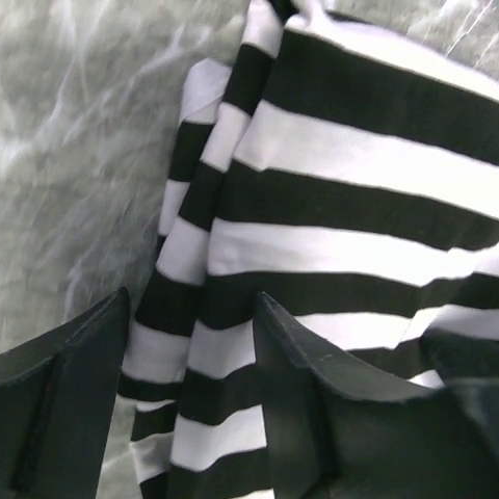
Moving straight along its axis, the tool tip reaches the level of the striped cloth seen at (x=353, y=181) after 1.1 inches.
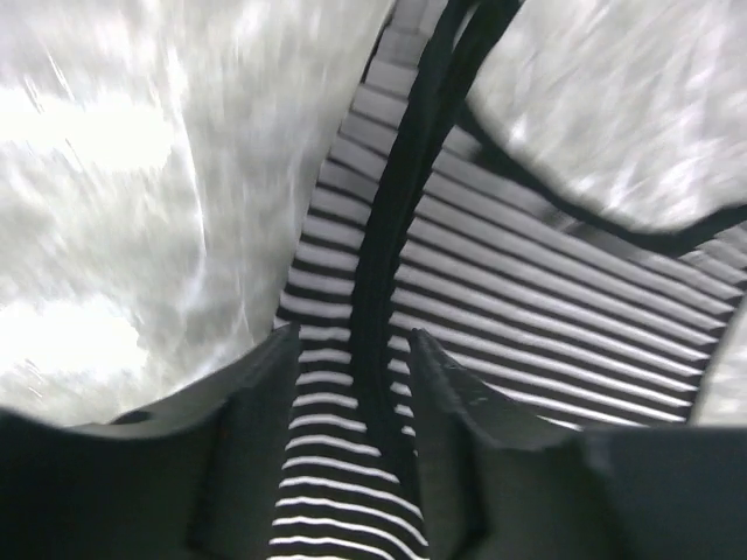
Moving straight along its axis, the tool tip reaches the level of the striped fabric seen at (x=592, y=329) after 1.8 inches.
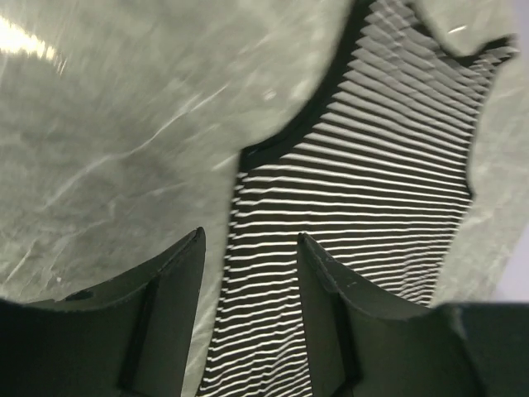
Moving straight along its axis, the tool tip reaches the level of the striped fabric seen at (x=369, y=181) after 5.8 inches.
